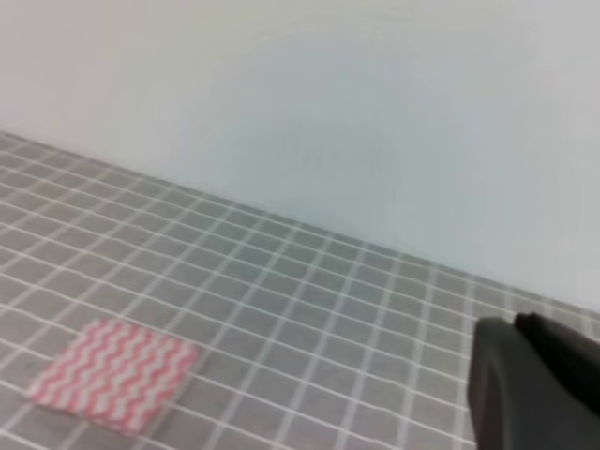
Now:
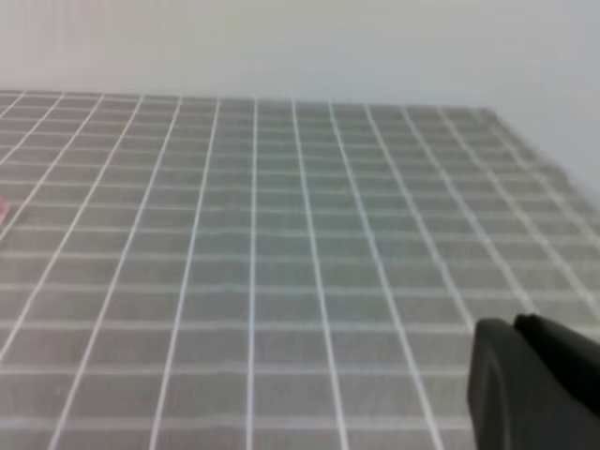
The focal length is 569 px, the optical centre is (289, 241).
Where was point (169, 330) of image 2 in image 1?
out of view
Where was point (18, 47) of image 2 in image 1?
[237, 173]
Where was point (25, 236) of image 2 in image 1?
[205, 396]
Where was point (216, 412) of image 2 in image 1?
out of view
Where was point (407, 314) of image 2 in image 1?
out of view
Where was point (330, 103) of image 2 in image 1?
[506, 292]
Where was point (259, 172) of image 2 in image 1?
[420, 370]
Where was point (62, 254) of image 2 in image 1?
[230, 428]
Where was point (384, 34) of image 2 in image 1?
[583, 247]
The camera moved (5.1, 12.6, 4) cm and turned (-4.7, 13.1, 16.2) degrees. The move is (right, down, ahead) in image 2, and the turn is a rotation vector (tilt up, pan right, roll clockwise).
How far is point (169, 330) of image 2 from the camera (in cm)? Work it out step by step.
Same point in image 1: out of view, so can't triangulate
Depth: about 35.4 cm
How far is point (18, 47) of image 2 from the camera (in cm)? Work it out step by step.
Same point in image 1: (237, 173)
Lens distortion: small
With the camera's turn undone = (237, 173) rotated by (4.7, -13.1, -16.2) degrees = (75, 158)
Disparity in y = 158 - 47 = 111 px
Pixels from centre = 158 - 241 = -83 px
Depth = (focal length * move down - pixels from centre * move ahead) / disparity = (569 * 12.6 - (-83) * 4) / 111 = (7169.4 - (-332)) / 111 = 7501.4 / 111 = 67.6 cm
